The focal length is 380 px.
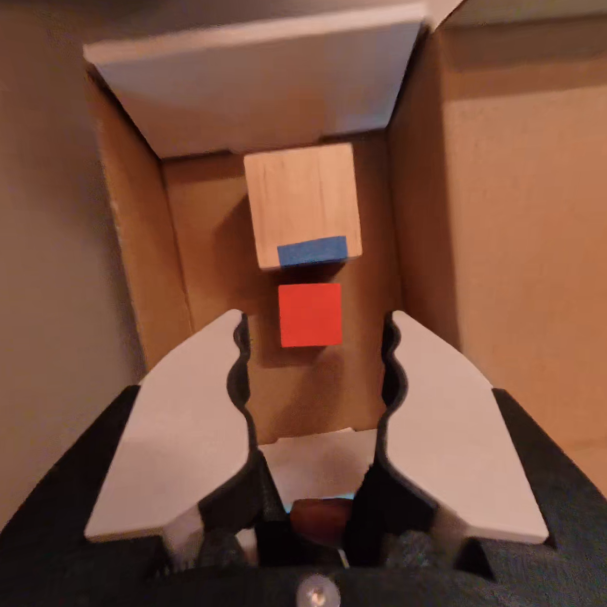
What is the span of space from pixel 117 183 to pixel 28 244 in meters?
0.079

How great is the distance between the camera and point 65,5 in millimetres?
173

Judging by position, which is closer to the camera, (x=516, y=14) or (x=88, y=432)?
(x=88, y=432)

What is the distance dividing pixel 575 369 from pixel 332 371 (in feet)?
0.321

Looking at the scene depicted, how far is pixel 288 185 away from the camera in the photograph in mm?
138

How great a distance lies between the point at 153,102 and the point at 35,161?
75 millimetres

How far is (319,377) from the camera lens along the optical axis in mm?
179

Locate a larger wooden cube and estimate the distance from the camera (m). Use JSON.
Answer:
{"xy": [301, 202], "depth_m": 0.138}

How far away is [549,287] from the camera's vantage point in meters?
0.129

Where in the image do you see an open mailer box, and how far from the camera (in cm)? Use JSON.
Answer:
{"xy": [131, 202], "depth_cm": 13.6}

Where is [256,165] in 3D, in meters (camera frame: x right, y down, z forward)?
(-0.015, -0.046, 0.137)

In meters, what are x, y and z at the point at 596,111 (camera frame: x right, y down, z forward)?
(0.097, -0.061, 0.127)

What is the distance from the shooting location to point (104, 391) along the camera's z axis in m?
0.179

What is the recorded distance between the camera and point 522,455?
0.071 metres

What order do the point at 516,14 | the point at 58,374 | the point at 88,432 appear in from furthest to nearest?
the point at 58,374, the point at 516,14, the point at 88,432

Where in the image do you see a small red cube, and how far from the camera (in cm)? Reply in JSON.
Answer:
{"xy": [309, 314], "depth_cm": 15.3}

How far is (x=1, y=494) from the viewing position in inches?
7.04

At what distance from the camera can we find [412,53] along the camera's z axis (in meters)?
0.140

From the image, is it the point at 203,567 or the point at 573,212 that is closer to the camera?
the point at 203,567

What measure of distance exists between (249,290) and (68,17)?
0.133m
